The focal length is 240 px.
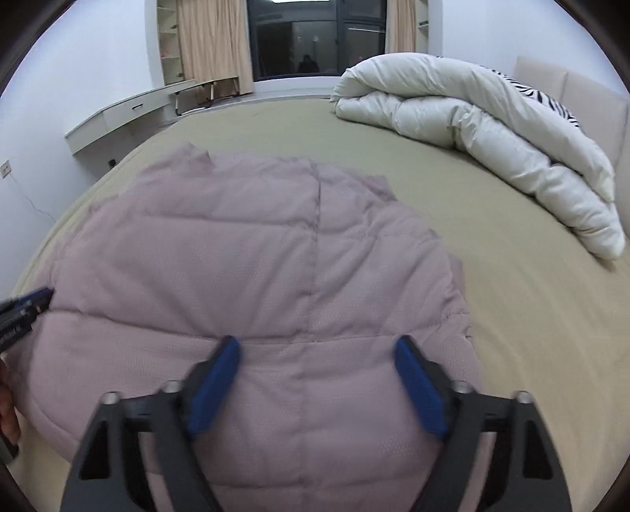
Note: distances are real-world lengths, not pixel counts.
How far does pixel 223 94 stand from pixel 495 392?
9.998 ft

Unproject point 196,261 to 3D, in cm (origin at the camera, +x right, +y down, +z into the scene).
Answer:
(-7.0, -0.7, 12.9)

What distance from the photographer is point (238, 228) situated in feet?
0.469

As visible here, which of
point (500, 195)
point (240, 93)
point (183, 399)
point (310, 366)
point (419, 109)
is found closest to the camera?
point (183, 399)

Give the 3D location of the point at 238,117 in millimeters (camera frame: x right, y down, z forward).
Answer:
(-327, -648, 822)

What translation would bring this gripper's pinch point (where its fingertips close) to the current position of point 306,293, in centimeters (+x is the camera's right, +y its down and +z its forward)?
(-0.7, -2.5, 0.7)

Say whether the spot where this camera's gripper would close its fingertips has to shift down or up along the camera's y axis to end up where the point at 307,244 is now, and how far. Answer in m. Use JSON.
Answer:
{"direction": "up", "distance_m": 0.054}

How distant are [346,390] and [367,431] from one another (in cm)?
2.4

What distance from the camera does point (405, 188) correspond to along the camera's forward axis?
35.4cm

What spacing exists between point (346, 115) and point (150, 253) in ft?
2.494

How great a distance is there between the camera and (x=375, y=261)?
153mm

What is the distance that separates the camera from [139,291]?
115 millimetres

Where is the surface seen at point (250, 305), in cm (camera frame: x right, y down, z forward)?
(-3.6, 1.8, 12.8)

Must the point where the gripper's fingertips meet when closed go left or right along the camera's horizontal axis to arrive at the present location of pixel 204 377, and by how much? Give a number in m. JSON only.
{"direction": "left", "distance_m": 0.044}

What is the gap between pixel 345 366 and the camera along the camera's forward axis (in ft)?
0.382

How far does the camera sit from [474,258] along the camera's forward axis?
230mm

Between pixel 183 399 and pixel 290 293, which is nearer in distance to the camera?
pixel 183 399

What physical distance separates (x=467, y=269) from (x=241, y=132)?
699mm

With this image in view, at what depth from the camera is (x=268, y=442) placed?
0.089 m

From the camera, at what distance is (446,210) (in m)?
0.306

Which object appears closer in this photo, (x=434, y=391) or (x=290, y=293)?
(x=434, y=391)

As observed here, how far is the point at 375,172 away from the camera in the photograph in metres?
0.391

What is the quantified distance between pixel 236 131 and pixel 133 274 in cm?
71.2

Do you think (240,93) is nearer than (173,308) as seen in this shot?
No

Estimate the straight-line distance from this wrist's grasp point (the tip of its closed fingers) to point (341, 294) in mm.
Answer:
29

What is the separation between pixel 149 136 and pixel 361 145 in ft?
7.433

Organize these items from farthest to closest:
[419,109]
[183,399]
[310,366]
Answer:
[419,109] > [310,366] > [183,399]
